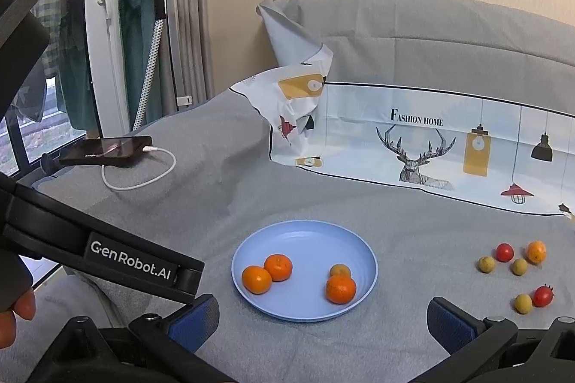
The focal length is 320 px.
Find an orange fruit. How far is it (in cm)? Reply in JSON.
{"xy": [279, 266], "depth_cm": 41.7}
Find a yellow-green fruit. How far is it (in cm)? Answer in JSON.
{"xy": [523, 301], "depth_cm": 37.1}
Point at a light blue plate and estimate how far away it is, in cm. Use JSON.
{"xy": [316, 245], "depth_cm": 48.6}
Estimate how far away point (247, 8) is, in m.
0.899
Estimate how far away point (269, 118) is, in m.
0.671
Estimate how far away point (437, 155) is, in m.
0.728
